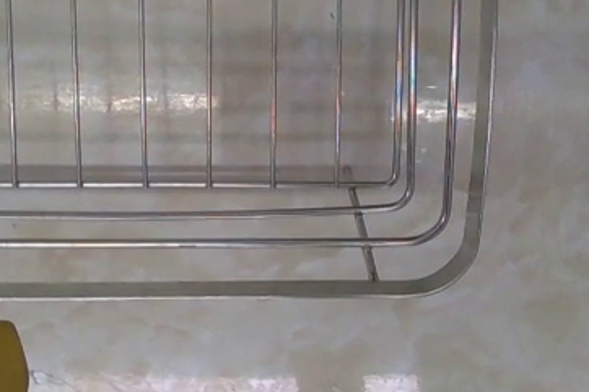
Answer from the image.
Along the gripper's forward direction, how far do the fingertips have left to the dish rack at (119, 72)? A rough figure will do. 224 mm
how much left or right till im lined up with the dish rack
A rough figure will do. 106 mm to the left
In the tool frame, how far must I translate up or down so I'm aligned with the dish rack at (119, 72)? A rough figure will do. 48 mm down
